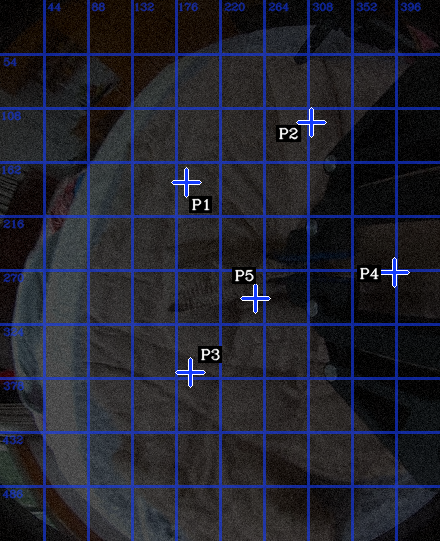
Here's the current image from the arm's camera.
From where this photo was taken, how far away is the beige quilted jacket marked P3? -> 13.8 centimetres
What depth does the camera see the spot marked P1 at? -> 18.7 centimetres
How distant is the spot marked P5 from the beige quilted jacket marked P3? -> 7.2 centimetres
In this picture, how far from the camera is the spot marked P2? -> 13.7 centimetres
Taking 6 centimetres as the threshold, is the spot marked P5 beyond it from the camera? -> yes
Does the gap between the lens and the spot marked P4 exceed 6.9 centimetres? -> yes
